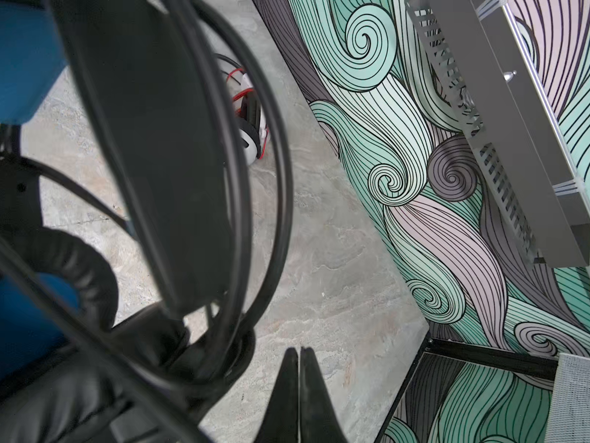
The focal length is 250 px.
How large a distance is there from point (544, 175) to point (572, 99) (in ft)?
0.542

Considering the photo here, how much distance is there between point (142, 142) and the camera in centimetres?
7.9

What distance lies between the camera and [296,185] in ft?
1.911

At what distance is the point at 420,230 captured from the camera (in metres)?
0.631

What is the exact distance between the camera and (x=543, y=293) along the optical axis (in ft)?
1.638

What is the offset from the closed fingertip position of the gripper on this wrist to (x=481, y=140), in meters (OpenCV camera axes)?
(0.245, -0.149, 0.228)

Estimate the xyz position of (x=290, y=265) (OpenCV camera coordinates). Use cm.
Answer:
(-0.9, 8.8, 53.2)

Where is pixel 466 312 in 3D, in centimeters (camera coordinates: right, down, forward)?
(44.7, 22.2, 64.7)

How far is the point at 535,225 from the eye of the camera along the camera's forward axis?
326mm

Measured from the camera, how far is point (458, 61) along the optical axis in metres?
0.303

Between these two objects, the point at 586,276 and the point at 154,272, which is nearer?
the point at 154,272

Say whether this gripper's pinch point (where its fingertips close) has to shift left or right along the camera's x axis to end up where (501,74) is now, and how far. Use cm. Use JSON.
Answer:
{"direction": "right", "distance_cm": 23.8}

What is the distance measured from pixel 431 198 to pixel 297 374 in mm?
600

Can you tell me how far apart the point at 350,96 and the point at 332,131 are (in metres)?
0.102

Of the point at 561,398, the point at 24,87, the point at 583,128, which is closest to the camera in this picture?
the point at 24,87

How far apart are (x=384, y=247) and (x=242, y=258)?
683mm

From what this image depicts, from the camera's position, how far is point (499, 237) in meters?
0.511

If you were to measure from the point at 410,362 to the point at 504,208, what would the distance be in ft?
1.604

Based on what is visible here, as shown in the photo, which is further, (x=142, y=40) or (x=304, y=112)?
(x=304, y=112)

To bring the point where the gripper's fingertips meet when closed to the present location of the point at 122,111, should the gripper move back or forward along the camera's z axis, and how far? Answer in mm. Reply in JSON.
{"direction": "back", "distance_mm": 18}

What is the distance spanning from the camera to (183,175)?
0.086 meters

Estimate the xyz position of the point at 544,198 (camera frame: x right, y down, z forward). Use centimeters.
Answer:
(31.2, -2.7, 30.7)

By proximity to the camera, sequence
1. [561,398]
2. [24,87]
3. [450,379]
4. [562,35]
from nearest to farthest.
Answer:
[24,87] < [562,35] < [561,398] < [450,379]

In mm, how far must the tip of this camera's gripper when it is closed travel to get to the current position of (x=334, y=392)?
527

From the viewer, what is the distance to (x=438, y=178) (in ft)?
1.787

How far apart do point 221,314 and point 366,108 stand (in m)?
0.605

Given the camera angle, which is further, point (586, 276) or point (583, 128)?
point (586, 276)
